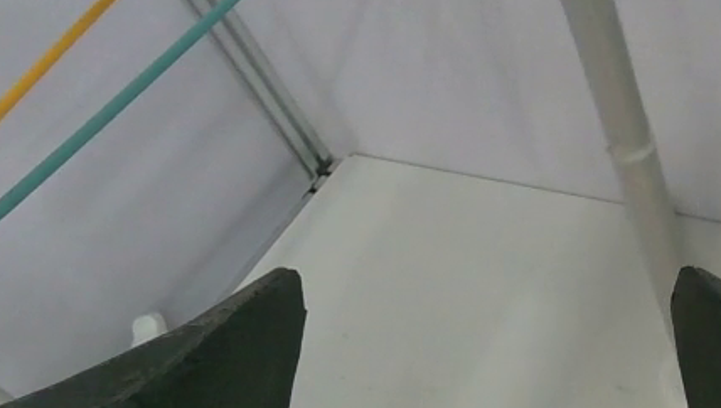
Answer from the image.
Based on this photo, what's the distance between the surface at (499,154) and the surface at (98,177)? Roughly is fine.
404 millimeters
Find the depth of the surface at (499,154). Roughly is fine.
718 millimeters
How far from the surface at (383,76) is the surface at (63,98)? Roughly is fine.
303 millimeters
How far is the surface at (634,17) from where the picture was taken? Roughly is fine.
487 millimeters
